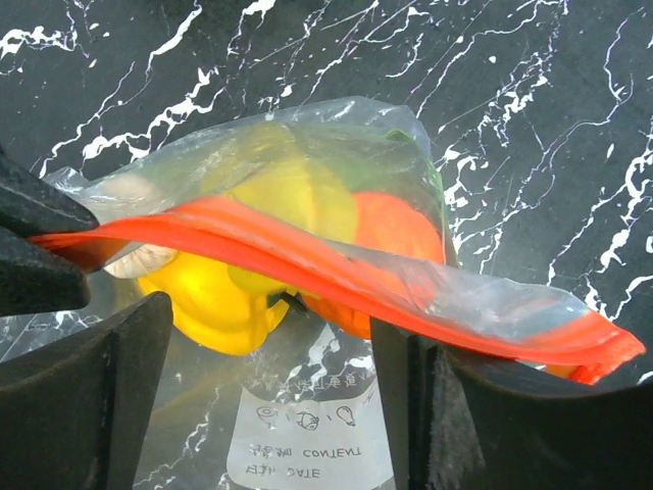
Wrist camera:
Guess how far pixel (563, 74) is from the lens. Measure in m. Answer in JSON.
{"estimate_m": 0.319}
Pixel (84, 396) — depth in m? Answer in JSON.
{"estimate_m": 0.080}
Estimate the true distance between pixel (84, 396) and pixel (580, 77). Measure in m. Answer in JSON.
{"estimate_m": 0.357}
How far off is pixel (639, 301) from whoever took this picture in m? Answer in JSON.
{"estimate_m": 0.312}
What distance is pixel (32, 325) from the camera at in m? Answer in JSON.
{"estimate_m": 0.306}
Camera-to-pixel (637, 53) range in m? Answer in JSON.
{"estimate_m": 0.320}
